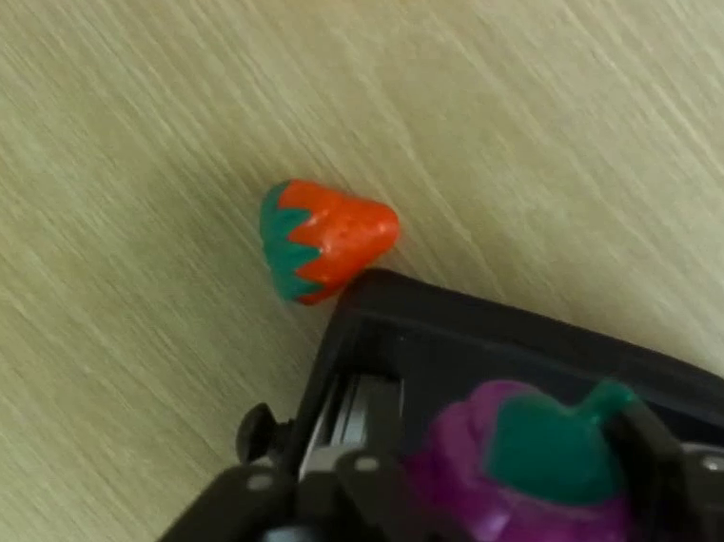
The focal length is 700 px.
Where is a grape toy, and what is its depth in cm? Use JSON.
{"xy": [500, 531], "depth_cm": 13.2}
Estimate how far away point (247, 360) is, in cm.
29.4
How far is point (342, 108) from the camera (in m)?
0.26
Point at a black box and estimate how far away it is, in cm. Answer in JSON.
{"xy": [576, 337], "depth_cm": 26.1}
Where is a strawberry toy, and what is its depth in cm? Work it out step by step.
Location: (342, 236)
Opposite edges: (260, 228), (373, 263)
Apparent span = √((373 - 260)² + (263 - 228)²) = 118 px
Physical span ≈ 4.1 cm
Depth = focal length × physical span / apparent span = 700 × 4.1 / 118 = 24.3 cm
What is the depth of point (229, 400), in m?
0.30
